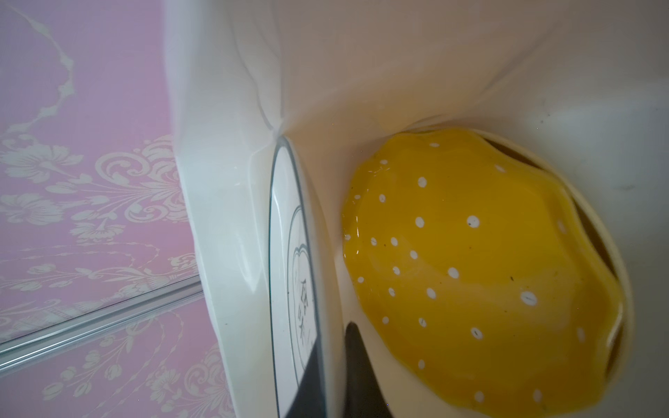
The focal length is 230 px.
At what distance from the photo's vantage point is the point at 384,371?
211 millimetres

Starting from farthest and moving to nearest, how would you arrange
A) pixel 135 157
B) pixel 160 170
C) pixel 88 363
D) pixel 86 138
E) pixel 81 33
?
pixel 88 363, pixel 160 170, pixel 135 157, pixel 86 138, pixel 81 33

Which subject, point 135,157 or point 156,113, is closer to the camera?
point 156,113

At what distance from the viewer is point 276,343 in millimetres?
214

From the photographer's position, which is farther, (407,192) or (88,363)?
(88,363)

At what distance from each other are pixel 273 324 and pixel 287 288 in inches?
2.62

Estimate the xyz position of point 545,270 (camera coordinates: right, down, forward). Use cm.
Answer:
(11.0, 3.3, 12.4)

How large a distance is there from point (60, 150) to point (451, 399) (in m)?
0.370

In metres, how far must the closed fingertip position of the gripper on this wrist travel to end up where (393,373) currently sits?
0.156

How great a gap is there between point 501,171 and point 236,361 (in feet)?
0.820

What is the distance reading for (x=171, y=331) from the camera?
1.598 ft

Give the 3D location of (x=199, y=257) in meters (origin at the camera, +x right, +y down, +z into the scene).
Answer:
(-0.114, 0.042, 0.196)

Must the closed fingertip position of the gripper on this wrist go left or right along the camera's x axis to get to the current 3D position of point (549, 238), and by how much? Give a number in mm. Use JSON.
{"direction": "right", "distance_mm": 109}

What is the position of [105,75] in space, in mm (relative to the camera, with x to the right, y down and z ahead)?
(-171, -88, 173)

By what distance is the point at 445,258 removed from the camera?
172 mm

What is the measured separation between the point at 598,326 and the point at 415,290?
0.356 ft

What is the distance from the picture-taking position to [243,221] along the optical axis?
0.208 m

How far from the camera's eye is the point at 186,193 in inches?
7.16

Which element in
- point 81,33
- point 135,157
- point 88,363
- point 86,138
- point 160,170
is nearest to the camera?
point 81,33

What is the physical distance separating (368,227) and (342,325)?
0.158 m

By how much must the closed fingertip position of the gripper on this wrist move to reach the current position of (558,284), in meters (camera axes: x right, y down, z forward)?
(0.115, -0.012, 0.026)

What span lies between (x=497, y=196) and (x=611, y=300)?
0.060m

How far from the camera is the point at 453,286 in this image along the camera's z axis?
0.172 meters

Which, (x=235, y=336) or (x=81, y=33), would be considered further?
(x=235, y=336)

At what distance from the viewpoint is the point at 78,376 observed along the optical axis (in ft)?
1.338

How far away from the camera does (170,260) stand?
0.425 meters

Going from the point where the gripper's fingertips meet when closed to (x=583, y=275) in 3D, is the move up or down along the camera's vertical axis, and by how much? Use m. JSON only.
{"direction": "up", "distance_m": 0.019}
